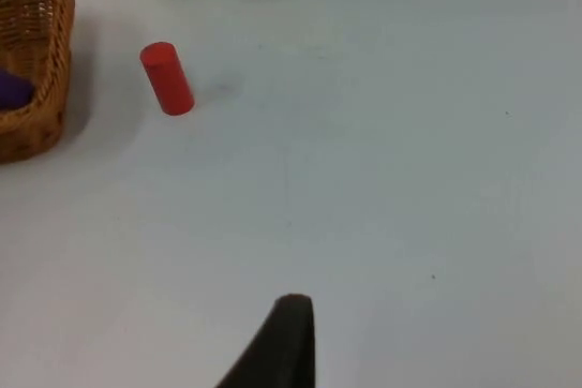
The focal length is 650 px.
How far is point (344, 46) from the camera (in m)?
0.614
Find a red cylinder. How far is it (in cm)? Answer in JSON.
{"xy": [161, 60], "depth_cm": 52.9}
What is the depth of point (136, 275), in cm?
46.5
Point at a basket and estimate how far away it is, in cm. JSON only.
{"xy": [36, 3], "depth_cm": 61.6}
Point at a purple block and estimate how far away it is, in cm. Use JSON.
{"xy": [19, 92], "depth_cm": 58.0}
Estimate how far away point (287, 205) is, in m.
0.495
